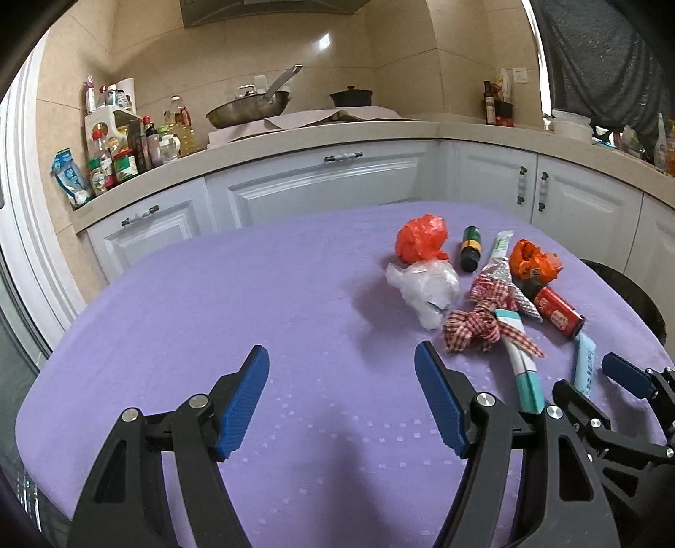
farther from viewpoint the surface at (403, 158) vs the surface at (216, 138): the surface at (403, 158)
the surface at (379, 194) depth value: 808 mm
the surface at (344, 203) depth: 770 mm
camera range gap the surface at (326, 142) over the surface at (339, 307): 414 mm
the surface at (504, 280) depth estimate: 208 mm
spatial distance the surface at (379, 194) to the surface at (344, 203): 127 mm
